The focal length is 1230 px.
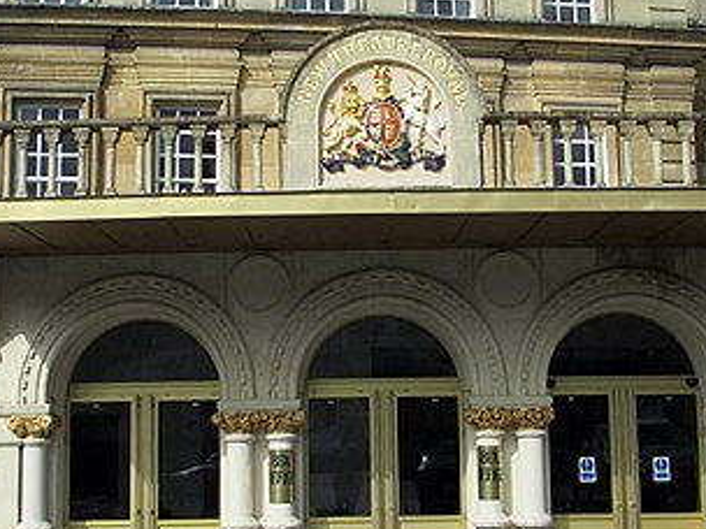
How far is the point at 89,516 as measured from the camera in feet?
41.0

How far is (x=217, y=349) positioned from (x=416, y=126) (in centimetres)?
298

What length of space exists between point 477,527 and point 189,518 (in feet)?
9.56

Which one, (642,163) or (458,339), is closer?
(458,339)

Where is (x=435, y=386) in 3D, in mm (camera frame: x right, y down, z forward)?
(847, 1252, 12652)

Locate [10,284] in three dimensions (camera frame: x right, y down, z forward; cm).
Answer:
(-343, 20, 1228)

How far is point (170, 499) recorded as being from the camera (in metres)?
12.6

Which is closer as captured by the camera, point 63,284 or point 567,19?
point 63,284

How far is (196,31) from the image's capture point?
1916 centimetres

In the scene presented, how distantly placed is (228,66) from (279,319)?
801 cm

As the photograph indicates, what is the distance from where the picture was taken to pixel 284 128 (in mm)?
11844

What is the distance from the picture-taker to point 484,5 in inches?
791

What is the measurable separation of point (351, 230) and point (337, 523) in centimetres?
309

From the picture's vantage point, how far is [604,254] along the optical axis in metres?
12.6

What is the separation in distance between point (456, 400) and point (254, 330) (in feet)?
7.27

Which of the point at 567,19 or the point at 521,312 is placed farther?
the point at 567,19

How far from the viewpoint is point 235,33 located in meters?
19.3

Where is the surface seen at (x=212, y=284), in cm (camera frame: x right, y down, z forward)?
(-142, 20, 1238)

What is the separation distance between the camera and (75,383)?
12624mm

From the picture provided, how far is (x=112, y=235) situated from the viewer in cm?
1150

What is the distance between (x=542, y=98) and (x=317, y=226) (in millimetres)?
9455
